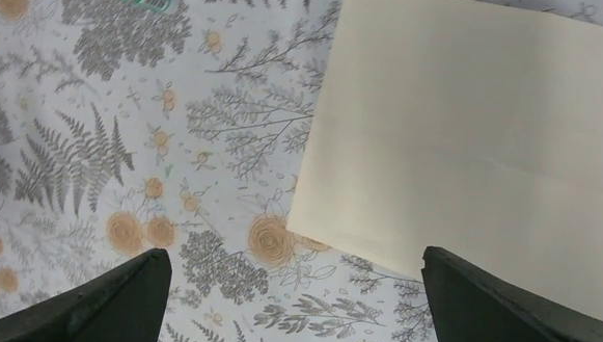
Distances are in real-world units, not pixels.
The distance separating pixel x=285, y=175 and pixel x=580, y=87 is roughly 0.203m.
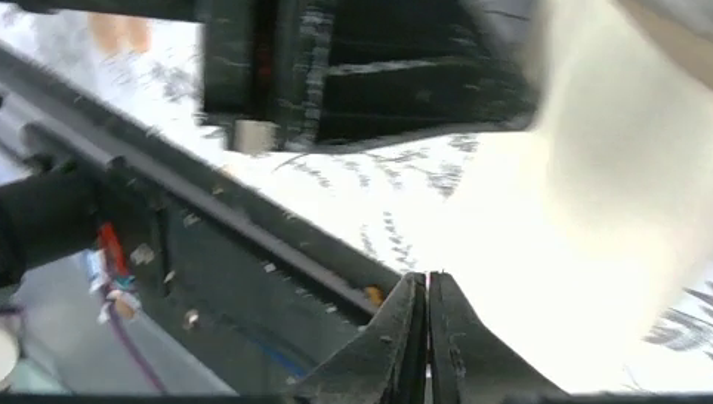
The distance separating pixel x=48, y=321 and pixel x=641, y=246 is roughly 0.691m.
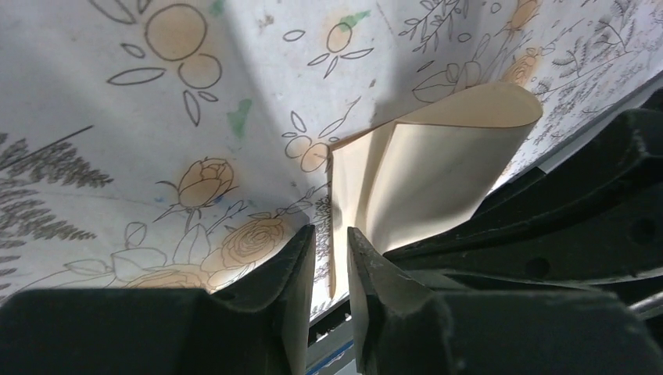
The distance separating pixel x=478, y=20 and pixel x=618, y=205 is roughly 0.077m.
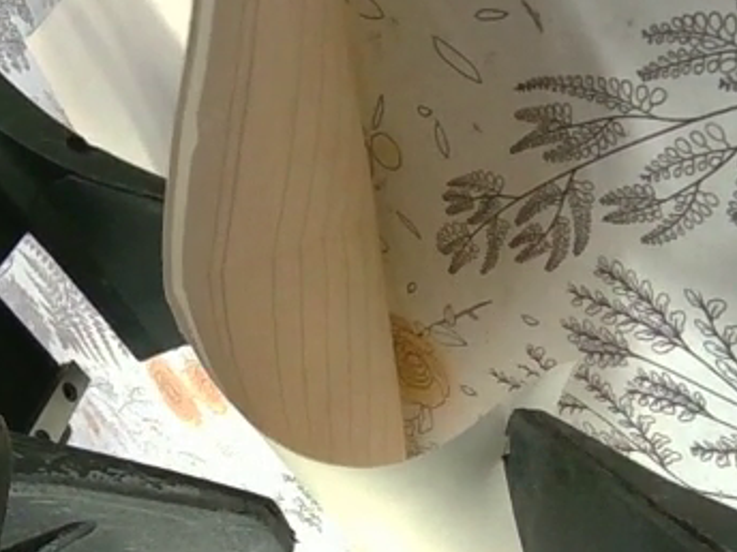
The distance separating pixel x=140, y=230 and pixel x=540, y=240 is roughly 0.108m.
